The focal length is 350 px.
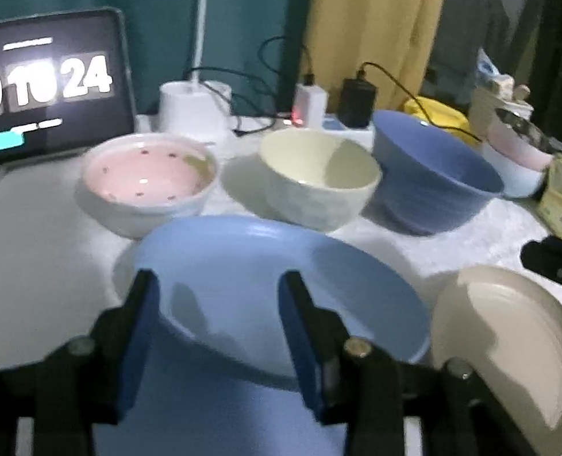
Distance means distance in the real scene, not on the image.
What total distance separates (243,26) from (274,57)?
7.8cm

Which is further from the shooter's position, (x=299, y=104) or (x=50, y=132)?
(x=299, y=104)

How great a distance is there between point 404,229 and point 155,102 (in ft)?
1.190

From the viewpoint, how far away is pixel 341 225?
0.335 metres

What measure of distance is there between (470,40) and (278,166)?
1015 millimetres

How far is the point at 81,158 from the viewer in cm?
35.6

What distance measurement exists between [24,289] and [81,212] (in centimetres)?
10.3

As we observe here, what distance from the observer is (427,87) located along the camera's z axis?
33.30 inches

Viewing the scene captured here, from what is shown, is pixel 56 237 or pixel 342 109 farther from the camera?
pixel 342 109

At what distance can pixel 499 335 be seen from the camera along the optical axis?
266 millimetres

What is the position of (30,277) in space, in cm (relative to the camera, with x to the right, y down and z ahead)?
(-19.1, 4.4, 22.2)

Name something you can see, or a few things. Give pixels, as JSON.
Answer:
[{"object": "blue plate", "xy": [275, 276]}]

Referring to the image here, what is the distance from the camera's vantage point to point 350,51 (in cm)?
46.4

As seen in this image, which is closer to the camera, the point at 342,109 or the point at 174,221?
the point at 174,221

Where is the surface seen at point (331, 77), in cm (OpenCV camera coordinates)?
(8.2, -21.9, 48.6)

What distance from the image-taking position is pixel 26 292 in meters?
0.212

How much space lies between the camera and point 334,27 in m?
0.433

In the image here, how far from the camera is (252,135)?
1.560 ft
